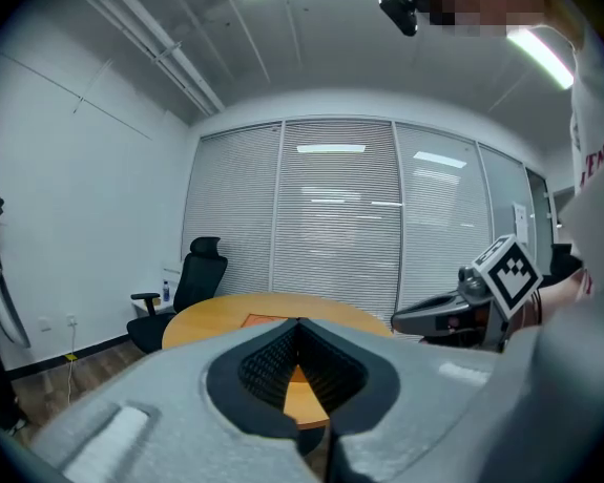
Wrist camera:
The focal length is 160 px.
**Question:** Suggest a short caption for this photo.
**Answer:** Gripper view of an office meeting room

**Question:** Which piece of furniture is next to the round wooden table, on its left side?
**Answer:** A black office chair

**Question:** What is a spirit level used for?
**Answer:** It is used to check whether a surface is perfectly horizontal or vertical.

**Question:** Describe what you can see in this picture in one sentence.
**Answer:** Beyond a grey gripper with black fingertips is an office room with a round wooden table, a black office chair, glass panels with blinds, and another handheld device with a black-and-white marker cube on the right.

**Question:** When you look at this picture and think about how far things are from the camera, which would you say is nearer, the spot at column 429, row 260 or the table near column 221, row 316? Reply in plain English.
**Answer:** The table near column 221, row 316 is nearer the lens.

